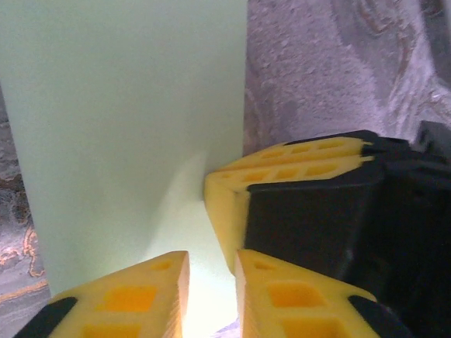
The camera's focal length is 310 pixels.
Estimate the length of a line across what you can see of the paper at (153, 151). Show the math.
Actual size ≈ 8.8 cm
Opposite edges: (16, 151), (242, 151)
Size in pixels = 242 - 16 = 226 px
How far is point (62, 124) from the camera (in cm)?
9.6
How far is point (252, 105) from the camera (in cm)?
13.5
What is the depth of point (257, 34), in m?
0.125
